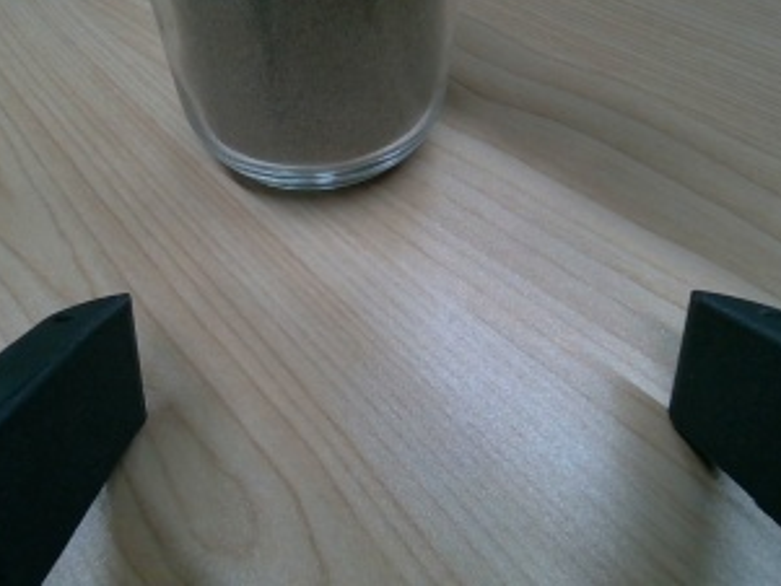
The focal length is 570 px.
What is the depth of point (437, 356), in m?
0.12
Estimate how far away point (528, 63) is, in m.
0.19
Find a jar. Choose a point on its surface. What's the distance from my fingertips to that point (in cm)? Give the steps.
Where the fingertips would meet: pixel (396, 307), depth ≈ 11.2 cm
Jar: pixel (304, 42), depth ≈ 11.9 cm
Forward = object depth - fingertip depth = 11.9 - 11.2 = 0.7 cm
Right of the fingertips ≈ -1.9 cm
Down from the fingertips ≈ -5.6 cm
Distance = √(forward² + right² + down²) = √(0.7² + (-1.9)² + (-5.6)²) = 6.0 cm
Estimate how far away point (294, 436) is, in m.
0.11
